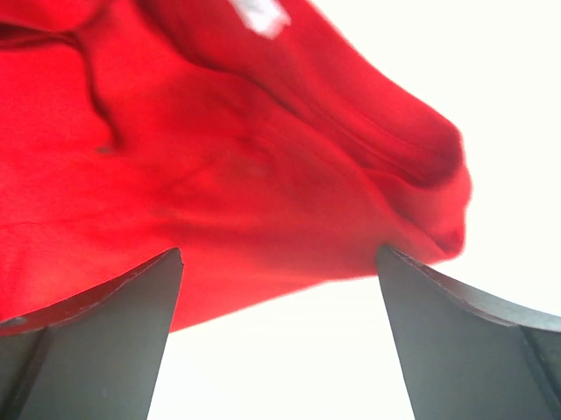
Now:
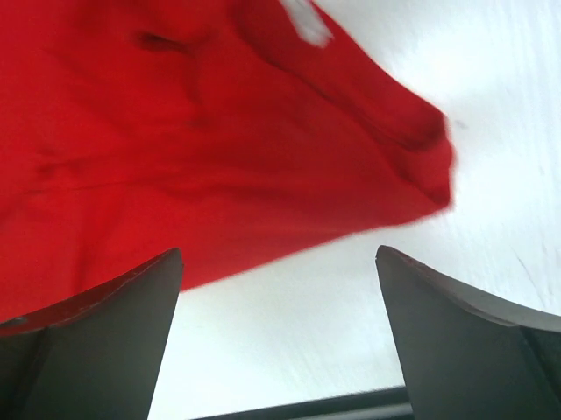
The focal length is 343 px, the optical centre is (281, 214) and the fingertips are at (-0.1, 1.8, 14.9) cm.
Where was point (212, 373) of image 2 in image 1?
out of view
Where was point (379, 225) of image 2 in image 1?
[367, 273]
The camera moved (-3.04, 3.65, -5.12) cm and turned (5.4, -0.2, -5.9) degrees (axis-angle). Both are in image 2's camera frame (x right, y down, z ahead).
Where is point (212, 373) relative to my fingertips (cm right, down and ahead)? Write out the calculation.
Match in image 1: out of view, so can't triangulate
Estimated depth ≈ 28.9 cm
Right of the camera = (x - centre x) * depth / focal length = (212 - 281) * 28.9 / 343 = -5.8 cm
Down from the camera = (y - centre y) * depth / focal length = (373 - 214) * 28.9 / 343 = 13.4 cm
Offset = (right, down, depth) - fingertips = (-5.8, 13.4, 28.9) - (-0.1, 1.8, 14.9) = (-5.7, 11.6, 14.0) cm
Between the fingers? no
